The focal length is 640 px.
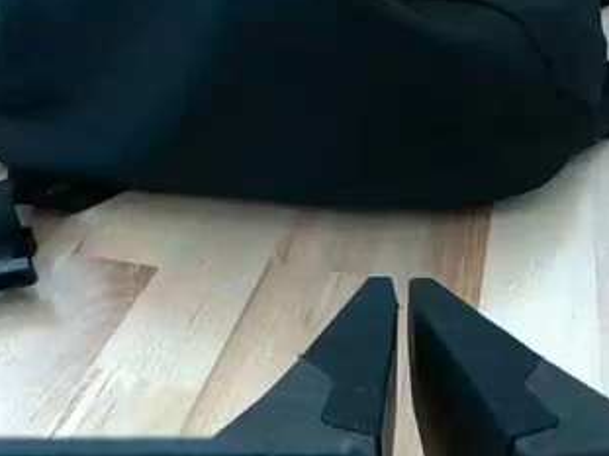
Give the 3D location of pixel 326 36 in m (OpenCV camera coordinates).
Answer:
(0.009, -0.079, 0.258)

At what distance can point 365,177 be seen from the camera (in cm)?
29.2

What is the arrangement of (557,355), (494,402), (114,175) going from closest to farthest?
1. (494,402)
2. (557,355)
3. (114,175)

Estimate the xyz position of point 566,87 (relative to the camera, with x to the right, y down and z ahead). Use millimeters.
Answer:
(126, -67, 293)

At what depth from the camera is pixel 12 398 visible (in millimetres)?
245

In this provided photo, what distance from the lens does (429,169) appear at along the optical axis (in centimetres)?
28.7

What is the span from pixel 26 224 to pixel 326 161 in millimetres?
156

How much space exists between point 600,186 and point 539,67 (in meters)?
0.073

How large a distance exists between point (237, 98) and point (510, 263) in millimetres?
140

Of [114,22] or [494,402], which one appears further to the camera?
[114,22]

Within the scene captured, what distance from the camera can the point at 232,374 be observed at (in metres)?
0.244

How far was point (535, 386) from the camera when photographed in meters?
0.067

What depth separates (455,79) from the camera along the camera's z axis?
26.6 cm

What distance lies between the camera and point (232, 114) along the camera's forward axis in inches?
11.18

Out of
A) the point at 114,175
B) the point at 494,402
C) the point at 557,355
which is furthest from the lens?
the point at 114,175

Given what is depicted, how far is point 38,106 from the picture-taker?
0.319 meters

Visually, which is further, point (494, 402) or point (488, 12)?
point (488, 12)

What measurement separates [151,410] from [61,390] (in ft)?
0.124

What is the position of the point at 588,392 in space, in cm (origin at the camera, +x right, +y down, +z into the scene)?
(3.0, 1.7, 6.6)

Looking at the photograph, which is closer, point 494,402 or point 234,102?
point 494,402

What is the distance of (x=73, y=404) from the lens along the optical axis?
24.1 cm

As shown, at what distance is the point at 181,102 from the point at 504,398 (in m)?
0.244

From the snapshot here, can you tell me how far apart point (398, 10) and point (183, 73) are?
0.097 m
